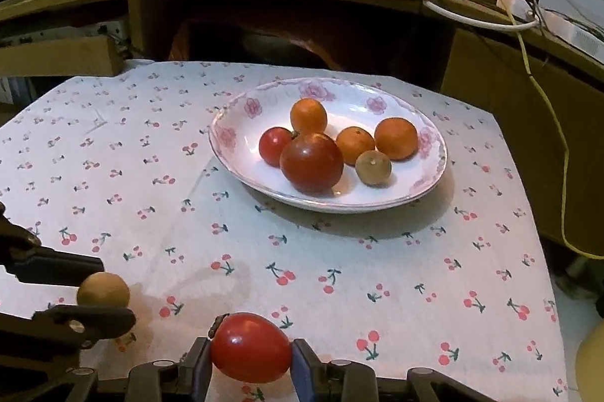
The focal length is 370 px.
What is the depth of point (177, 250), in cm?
23.4
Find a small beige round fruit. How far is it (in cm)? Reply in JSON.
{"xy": [104, 288], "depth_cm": 17.1}
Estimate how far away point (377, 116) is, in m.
0.304
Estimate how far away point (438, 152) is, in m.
0.244
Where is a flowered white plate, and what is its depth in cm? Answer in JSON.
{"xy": [238, 127], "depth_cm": 29.0}
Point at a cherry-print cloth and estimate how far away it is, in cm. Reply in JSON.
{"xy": [107, 168], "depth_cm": 29.4}
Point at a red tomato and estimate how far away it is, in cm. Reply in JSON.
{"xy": [249, 348], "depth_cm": 13.0}
